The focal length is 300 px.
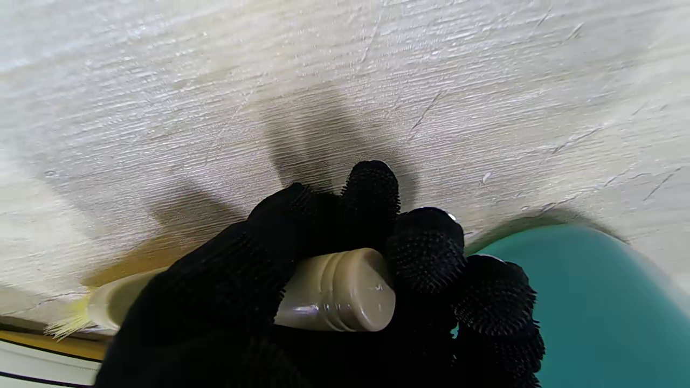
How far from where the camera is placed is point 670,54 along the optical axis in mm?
84

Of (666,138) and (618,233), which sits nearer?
(666,138)

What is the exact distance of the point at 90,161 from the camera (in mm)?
88

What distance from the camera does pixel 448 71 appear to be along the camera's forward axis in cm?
8.0

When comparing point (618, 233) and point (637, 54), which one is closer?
point (637, 54)

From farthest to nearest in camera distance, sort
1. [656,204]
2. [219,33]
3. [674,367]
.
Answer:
[656,204]
[674,367]
[219,33]

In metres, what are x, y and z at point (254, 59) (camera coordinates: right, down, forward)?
(-0.020, -0.036, 0.072)

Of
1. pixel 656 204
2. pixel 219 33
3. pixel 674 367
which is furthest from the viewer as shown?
pixel 656 204

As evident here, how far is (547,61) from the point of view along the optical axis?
8.1cm

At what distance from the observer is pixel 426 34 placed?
7.2 cm

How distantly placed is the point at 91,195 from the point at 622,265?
20.6 cm

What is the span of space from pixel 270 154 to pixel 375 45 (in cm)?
4.4

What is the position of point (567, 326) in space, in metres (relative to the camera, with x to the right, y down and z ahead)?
(0.085, 0.045, 0.108)

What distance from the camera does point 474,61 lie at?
0.079m

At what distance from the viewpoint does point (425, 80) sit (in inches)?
3.20

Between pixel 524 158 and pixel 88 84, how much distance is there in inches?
5.38

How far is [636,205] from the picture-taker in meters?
0.143

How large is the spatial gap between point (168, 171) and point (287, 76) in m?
0.051

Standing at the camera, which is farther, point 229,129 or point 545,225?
point 545,225

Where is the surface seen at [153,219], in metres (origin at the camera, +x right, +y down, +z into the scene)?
(-0.069, 0.005, 0.111)

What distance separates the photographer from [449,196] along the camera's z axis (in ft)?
0.397

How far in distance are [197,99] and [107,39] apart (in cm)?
2.1

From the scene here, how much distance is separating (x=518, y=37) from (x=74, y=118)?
0.119 meters
